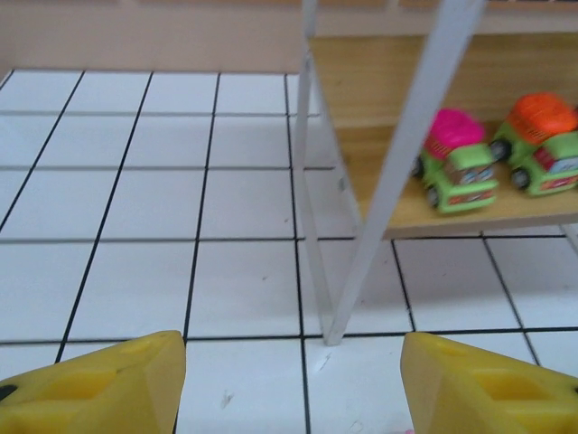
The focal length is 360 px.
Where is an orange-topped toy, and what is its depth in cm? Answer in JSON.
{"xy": [536, 139], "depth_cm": 18.7}
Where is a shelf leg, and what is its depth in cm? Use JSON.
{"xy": [458, 15], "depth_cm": 9.3}
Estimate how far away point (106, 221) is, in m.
0.369
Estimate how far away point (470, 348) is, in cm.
8.0
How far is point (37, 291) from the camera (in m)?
0.319
